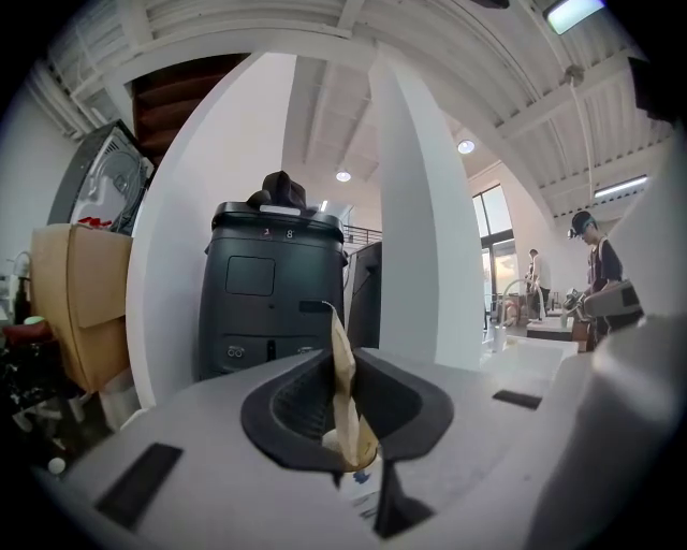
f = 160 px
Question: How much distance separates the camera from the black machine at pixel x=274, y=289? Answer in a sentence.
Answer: The image puts the black machine at pixel x=274, y=289 at a depth of 1.6 ft.

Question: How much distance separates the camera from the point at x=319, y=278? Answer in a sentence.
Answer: The image puts the point at x=319, y=278 at a depth of 1.9 ft.

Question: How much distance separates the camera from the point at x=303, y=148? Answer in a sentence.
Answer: The image puts the point at x=303, y=148 at a depth of 16.3 ft.

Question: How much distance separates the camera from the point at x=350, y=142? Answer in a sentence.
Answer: The image puts the point at x=350, y=142 at a depth of 15.4 ft.

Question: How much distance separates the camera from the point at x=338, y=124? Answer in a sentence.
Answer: The image puts the point at x=338, y=124 at a depth of 13.7 ft.

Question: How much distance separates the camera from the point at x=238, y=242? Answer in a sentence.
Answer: The image puts the point at x=238, y=242 at a depth of 1.6 ft.

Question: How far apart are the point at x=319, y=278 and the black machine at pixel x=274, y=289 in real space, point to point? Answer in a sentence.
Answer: Taking depth into account, the point at x=319, y=278 and the black machine at pixel x=274, y=289 are 0.5 ft apart.

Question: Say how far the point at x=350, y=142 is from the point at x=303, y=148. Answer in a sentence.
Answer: The actual distance between the point at x=350, y=142 and the point at x=303, y=148 is close to 5.6 ft.

